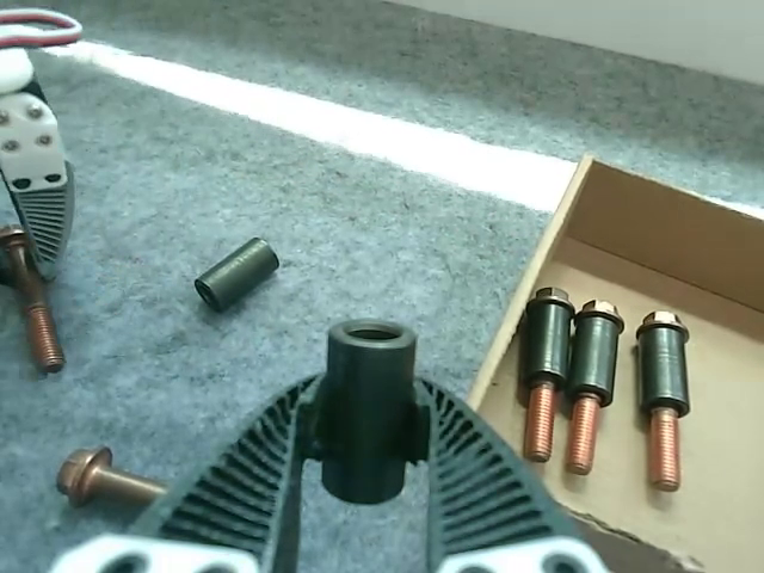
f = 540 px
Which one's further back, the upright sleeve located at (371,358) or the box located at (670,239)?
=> box
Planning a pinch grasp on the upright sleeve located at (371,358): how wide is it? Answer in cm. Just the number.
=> 2.3
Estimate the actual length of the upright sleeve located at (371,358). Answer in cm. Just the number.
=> 3.9
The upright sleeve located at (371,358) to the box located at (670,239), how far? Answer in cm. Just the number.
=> 20.2
